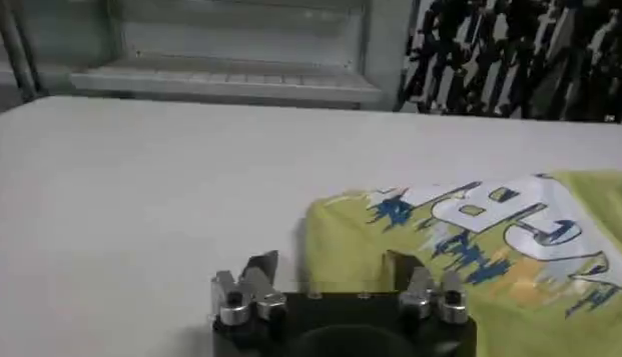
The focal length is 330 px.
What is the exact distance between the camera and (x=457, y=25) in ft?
3.474

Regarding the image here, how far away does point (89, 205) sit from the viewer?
278mm

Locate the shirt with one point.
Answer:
(483, 257)

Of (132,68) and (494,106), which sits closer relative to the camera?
(132,68)

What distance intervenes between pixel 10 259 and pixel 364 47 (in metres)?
1.236

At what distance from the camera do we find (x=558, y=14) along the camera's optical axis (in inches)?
50.77

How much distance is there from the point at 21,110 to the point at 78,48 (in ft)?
2.203

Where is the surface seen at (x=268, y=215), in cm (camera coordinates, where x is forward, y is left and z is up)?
(28.6, 3.6, -3.2)

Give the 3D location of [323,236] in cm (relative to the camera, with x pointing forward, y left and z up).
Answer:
(25.2, -0.9, -4.4)

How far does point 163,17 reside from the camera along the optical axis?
3.910 ft

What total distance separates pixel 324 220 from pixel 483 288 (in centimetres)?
12.2

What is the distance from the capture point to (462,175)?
38.6cm

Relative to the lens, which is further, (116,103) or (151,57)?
(151,57)

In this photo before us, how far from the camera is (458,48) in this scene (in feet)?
3.453

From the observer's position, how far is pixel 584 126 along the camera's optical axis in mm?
622

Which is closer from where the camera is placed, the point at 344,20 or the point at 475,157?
the point at 475,157

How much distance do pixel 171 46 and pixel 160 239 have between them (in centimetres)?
120.1

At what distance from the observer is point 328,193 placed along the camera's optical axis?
1.070 ft
